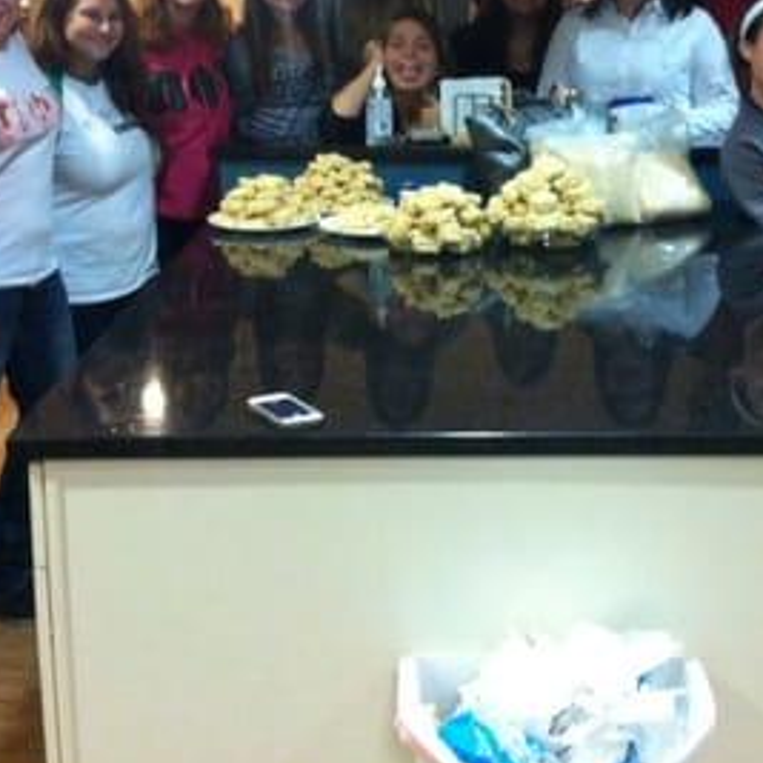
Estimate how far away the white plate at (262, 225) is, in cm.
284.8
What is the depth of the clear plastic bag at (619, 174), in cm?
281.8
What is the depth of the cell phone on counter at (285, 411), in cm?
161.6
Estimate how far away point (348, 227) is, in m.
2.751
